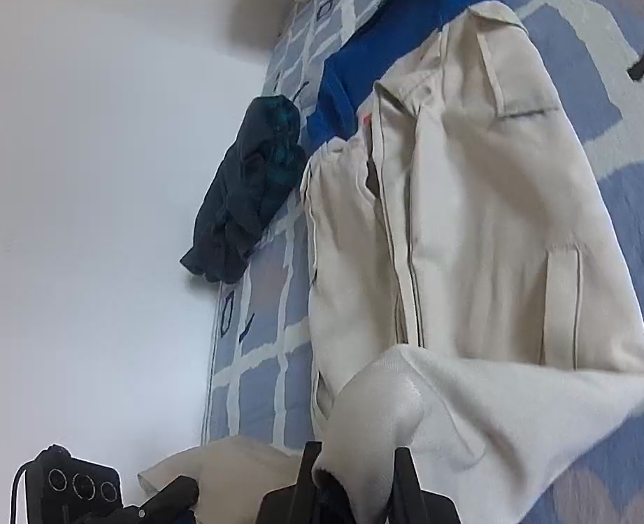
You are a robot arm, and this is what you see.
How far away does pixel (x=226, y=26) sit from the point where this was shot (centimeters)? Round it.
The depth is 131 centimeters.
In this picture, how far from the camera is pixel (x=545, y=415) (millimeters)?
Somewhere near 144 millimeters.
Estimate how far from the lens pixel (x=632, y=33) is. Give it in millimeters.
I'd estimate 214 millimeters.
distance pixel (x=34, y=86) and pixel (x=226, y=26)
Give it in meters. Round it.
I'd say 0.71 meters.
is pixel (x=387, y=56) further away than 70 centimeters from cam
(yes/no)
no
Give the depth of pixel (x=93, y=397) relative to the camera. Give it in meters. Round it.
0.65 meters.
